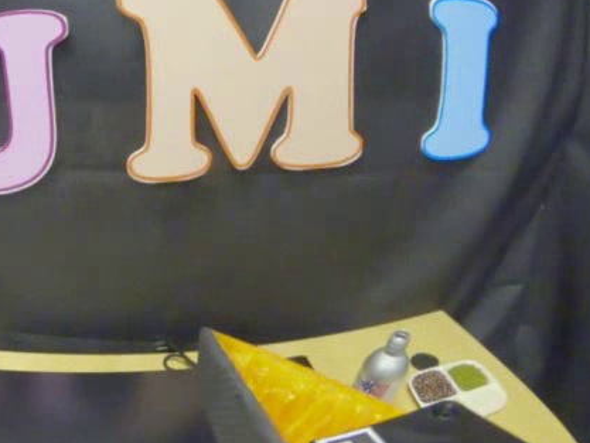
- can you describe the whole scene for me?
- a light-coloured table stands in front of a dark cloth with big colourful letters on it. on the table there's a metallic bottle and a white dish with two sections, one filled with something dark and grainy and the other with something green. a dark gripper part with a yellow-orange surface sticks in from the bottom.
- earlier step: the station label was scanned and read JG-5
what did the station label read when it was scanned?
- the station label read JG-5.
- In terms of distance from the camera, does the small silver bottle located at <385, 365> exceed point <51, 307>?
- No.
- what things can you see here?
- letter cutouts, dark cloth, table, silver bottle, divided dish, gripper
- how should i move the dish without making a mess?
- keep it level and move slowly
